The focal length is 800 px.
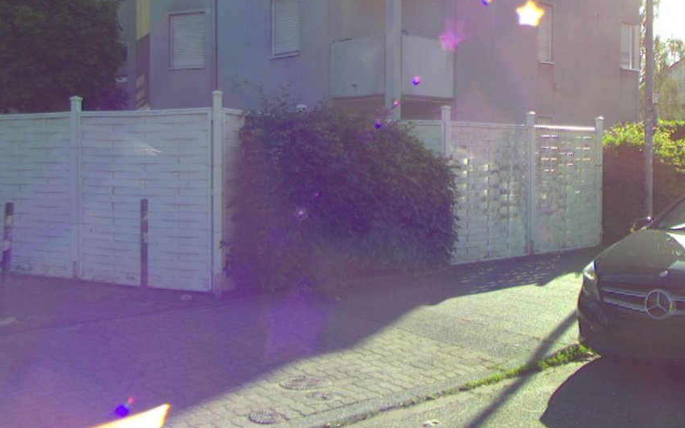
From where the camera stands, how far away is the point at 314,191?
8369 millimetres

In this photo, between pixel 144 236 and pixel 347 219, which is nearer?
pixel 144 236

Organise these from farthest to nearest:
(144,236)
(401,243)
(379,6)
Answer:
(379,6)
(401,243)
(144,236)

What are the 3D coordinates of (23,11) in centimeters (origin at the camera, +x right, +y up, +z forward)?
(-591, 358, 1455)

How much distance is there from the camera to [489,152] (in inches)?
430

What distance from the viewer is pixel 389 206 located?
9.14 meters

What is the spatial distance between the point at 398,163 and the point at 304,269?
1.72 meters

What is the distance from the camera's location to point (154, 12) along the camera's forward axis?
70.3 feet

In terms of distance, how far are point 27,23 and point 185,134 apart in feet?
26.1

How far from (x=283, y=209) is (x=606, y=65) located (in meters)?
15.9

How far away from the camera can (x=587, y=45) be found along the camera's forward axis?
68.3ft

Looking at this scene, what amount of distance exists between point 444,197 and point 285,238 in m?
2.59

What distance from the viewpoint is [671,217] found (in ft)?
22.5

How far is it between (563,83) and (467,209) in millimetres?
10682

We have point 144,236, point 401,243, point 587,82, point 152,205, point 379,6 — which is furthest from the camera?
point 587,82

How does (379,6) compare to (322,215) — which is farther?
(379,6)

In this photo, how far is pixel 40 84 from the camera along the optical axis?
607 inches

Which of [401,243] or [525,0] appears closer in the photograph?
[401,243]

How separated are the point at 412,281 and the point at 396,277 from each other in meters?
0.31

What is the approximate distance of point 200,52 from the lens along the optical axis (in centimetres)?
2107

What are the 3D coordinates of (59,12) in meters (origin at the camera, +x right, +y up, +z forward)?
(-5.42, 3.70, 15.10)

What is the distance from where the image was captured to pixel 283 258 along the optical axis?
813 centimetres

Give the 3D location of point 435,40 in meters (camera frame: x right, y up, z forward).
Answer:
(1.99, 3.56, 16.98)
